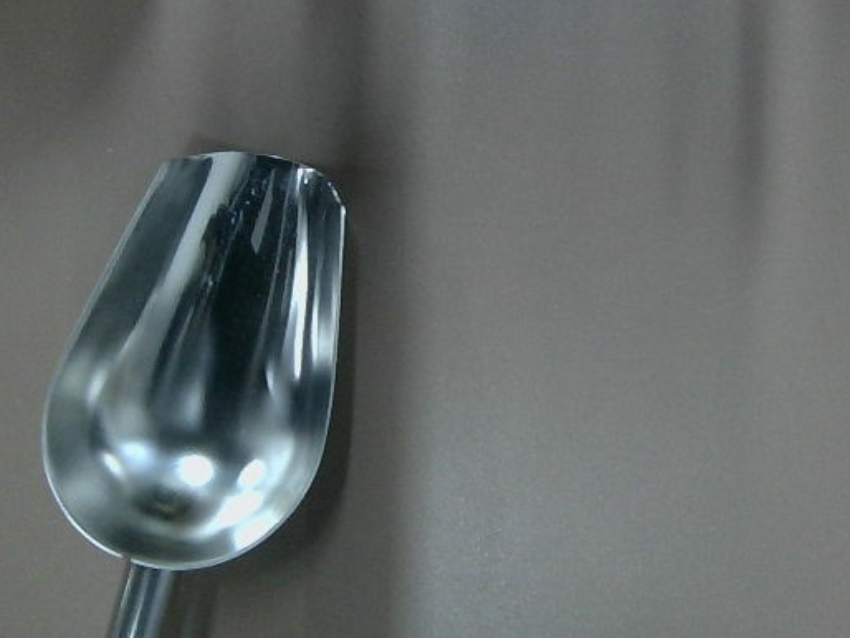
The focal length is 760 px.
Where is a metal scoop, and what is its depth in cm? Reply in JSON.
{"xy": [189, 407], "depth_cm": 26.2}
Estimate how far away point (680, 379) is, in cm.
29.7
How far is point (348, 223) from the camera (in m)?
0.30
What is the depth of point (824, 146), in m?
0.29
